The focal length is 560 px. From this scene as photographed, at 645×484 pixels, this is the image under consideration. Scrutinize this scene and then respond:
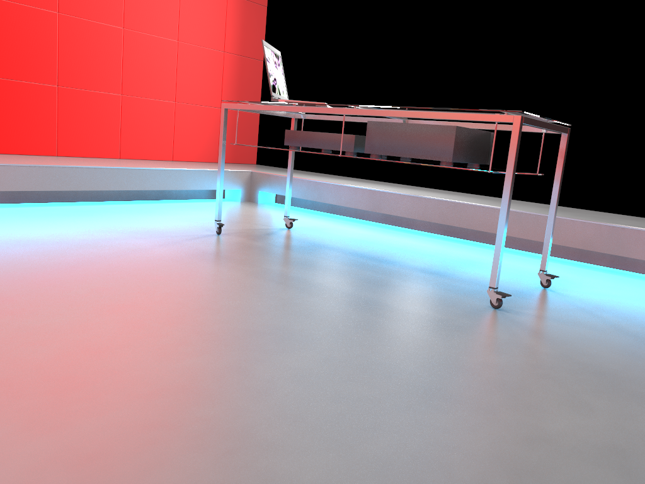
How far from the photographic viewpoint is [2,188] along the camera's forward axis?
311 cm

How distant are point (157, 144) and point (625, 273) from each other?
11.8 feet

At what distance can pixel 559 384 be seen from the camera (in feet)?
4.46

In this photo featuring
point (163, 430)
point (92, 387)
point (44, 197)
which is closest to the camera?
point (163, 430)

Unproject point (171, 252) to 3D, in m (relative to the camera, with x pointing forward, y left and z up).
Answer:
(2.42, 0.65, -0.05)

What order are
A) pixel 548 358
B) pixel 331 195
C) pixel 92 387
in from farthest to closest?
pixel 331 195 > pixel 548 358 > pixel 92 387

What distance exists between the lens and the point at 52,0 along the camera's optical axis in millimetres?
3875

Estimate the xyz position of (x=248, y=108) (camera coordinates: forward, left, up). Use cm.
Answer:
(271, 36, 65)

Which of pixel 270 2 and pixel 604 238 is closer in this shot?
pixel 604 238

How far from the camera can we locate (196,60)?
485 cm

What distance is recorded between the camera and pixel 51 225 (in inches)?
109

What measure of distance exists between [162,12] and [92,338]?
12.6 ft

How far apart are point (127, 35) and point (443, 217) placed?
9.28 feet

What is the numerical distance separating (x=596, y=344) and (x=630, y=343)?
126 mm

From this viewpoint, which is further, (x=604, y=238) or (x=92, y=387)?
(x=604, y=238)

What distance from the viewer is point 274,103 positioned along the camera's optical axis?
8.64 ft

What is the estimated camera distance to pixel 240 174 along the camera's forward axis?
14.5 ft

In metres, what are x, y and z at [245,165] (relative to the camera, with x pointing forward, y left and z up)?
(5.27, 0.72, 0.72)

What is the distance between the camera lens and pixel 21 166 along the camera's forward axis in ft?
10.4

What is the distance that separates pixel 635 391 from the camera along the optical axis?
1359mm

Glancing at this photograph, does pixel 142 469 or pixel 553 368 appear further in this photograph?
pixel 553 368

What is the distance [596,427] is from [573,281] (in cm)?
157

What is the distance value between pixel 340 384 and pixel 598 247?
7.12ft
